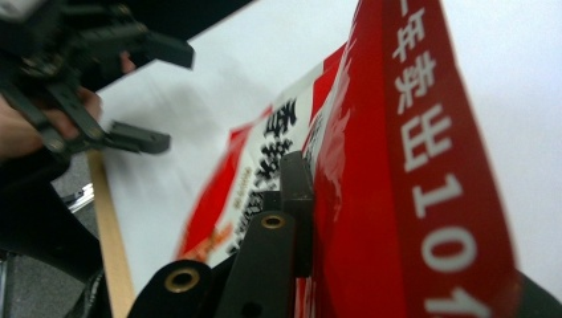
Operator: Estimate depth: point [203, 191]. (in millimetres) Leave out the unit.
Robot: 251
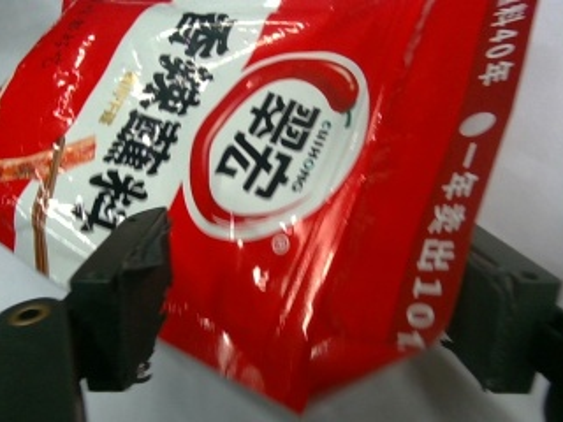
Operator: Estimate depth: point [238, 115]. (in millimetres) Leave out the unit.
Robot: 147
